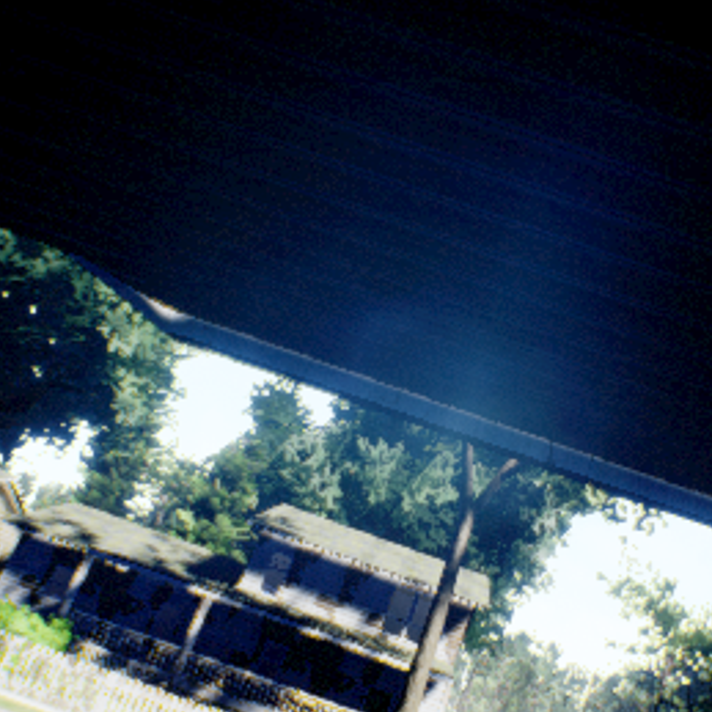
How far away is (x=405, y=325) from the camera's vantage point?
14.2 feet

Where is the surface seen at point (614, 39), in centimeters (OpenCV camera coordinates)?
(66, -79, 222)

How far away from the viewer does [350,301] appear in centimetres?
432

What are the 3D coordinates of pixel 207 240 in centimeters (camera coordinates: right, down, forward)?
(-67, -54, 433)

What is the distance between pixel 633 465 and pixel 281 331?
2150mm

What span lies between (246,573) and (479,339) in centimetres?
3756

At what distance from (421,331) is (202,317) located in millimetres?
1626

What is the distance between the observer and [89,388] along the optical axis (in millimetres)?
80591

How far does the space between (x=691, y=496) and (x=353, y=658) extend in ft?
117

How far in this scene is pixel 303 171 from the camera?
341cm

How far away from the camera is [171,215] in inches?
167

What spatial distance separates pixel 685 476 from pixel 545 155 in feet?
8.80

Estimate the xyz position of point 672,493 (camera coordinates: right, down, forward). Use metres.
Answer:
(1.84, 0.79, 4.87)

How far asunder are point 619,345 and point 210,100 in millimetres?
1867

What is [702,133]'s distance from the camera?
2.37 meters

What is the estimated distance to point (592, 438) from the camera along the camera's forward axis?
4.74 m

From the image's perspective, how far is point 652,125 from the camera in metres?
2.43

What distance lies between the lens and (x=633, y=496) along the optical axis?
16.2 ft
